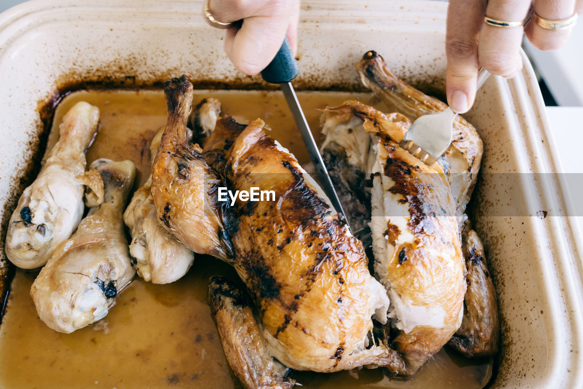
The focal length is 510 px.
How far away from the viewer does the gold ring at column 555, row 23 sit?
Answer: 26.1 cm
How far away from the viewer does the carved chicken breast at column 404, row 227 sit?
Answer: 30.7 cm
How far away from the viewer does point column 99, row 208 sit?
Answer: 37.8 cm
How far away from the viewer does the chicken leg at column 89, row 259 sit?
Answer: 33.9 cm
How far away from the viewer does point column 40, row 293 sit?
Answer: 32.7 cm
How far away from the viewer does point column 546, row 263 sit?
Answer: 32.0 cm
